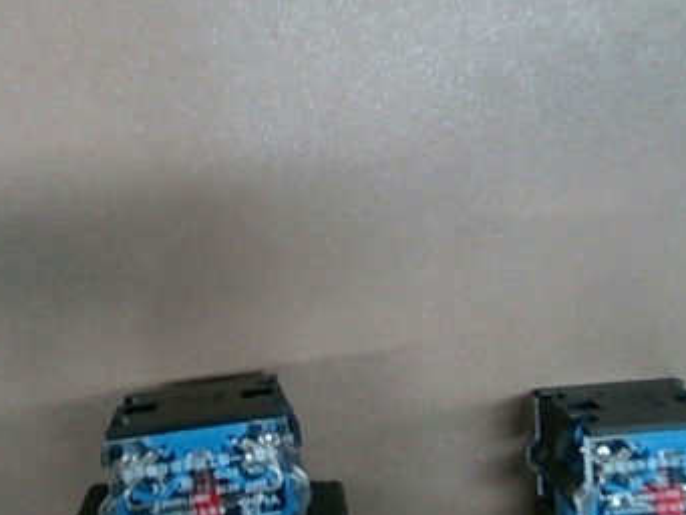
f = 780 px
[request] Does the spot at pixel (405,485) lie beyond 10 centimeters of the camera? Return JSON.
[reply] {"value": true}
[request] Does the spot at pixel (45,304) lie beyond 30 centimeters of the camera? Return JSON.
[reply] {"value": false}
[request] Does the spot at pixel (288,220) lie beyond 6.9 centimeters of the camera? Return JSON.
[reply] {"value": true}
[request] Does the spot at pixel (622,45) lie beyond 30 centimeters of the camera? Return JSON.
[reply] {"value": false}
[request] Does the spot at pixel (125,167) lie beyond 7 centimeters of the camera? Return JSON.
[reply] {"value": true}
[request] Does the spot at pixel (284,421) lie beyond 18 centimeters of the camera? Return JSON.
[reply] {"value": false}
